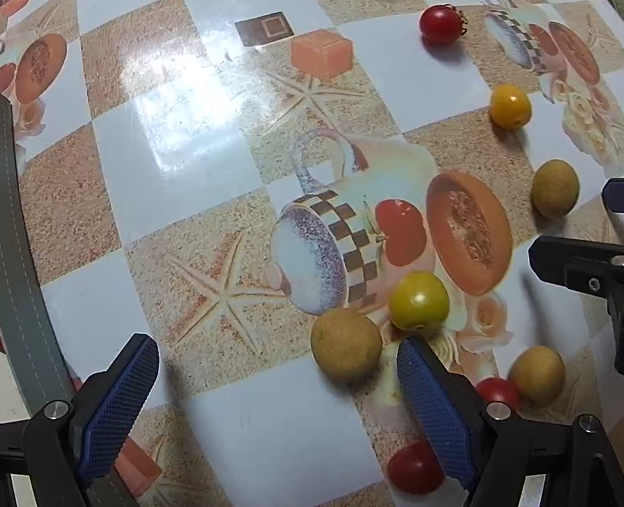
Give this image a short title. Gripper Over Scattered Small Fruits
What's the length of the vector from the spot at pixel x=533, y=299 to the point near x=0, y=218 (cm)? The spot at pixel x=533, y=299 and the point near x=0, y=218 sit about 23.7 centimetres from each other.
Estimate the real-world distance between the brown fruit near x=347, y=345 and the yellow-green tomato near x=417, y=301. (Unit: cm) Going straight from the brown fruit near x=347, y=345 to the yellow-green tomato near x=417, y=301 covers 2.9 centimetres.
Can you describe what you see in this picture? Small red and yellow tomatoes, round brownish fruits and a few small blocks are scattered on a checked, patterned table surface, with black gripper fingers reaching in from the bottom.
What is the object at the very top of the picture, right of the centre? A small red tomato.
